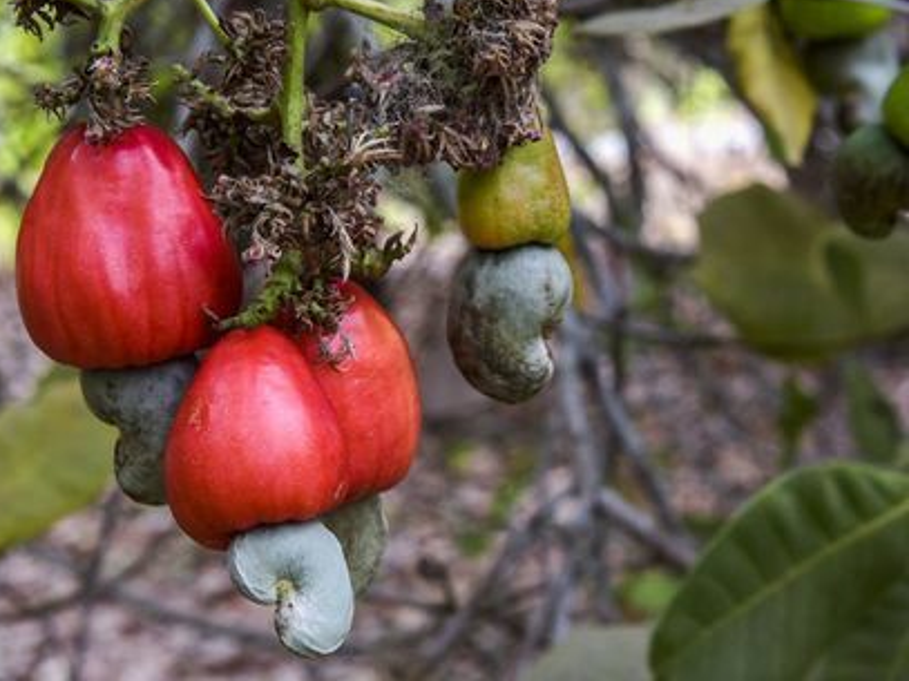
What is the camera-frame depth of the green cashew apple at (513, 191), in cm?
71.9
